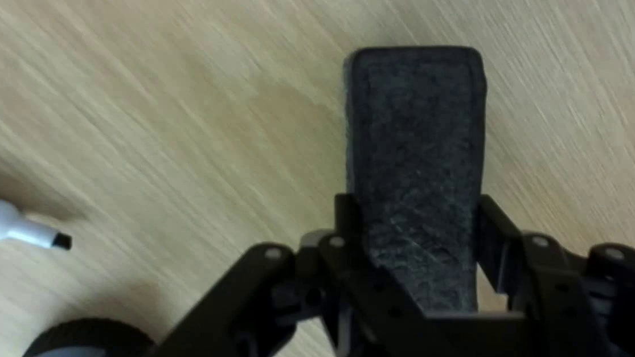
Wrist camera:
Find the distance between the flat black duster at (417, 110) and the camera.
[a] 6.7 cm
[b] 14.7 cm
b
Could you estimate how far the point at (401, 172) is from the camera?
[a] 15.0 cm
[b] 10.1 cm
[c] 22.2 cm
a
Estimate the distance from the camera to the point at (105, 106).
[a] 17.8 cm
[b] 30.3 cm
a
Which is at a greater distance from the camera, the point at (509, 230) or the point at (109, 277)?
[a] the point at (109, 277)
[b] the point at (509, 230)
a
Compute the depth of the point at (226, 237) in camera coordinates.
[a] 20.4 cm
[b] 33.1 cm
a
camera to the point at (314, 15) distance pls
[a] 17.5 cm
[b] 43.4 cm
[c] 68.4 cm
[d] 27.6 cm
a
camera to the point at (521, 70) distance pls
[a] 34.8 cm
[b] 19.4 cm
b
